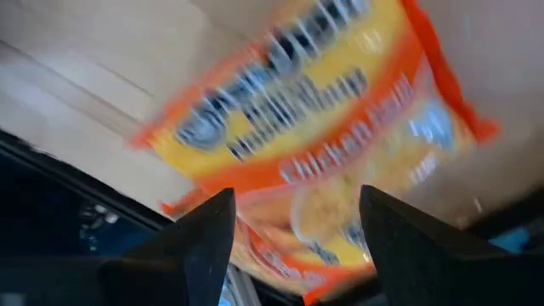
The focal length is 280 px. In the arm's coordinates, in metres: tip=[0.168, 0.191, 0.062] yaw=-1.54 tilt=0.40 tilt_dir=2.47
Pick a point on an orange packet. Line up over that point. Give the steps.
Orange packet: pixel (322, 145)
Going straight down, the gripper lands at: (307, 164)
Gap right in the picture ≈ 0.005 m
Gap up in the picture ≈ 0.011 m
Picture right, in the arm's axes = (cos(yaw), sin(yaw)) = (cos(-1.54), sin(-1.54)) = (0.031, -1.000)
Picture up, in the arm's axes = (-sin(yaw), cos(yaw)) = (1.000, 0.031)
Move = gap right × picture right + gap up × picture up = 0.005 × (0.031, -1.000) + 0.011 × (1.000, 0.031) = (0.011, -0.005) m
New position = tip + move = (0.168, 0.191) + (0.011, -0.005) = (0.179, 0.186) m
Distance to move = √(0.011² + (-0.005)²) = 0.012 m
Lined up to begin with (within 0.02 m)? 0.012 < 0.02, so yes
